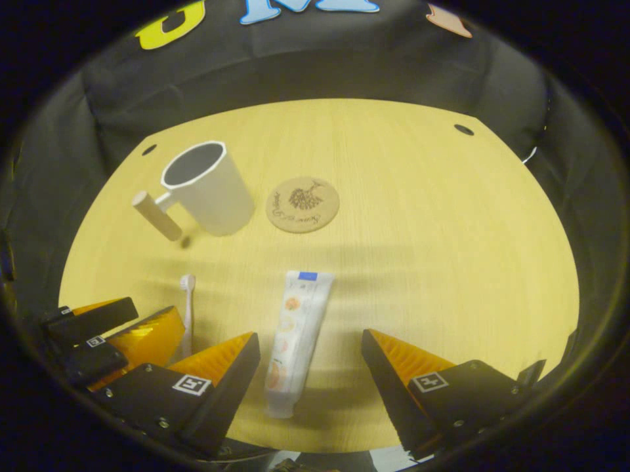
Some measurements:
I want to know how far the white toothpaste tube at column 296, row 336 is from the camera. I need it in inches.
6.7in
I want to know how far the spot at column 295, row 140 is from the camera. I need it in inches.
14.0in
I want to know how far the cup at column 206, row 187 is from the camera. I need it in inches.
6.8in
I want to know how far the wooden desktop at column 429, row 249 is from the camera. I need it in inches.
8.6in
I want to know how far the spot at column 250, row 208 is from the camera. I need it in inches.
9.9in
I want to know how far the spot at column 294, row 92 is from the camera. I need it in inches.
18.7in
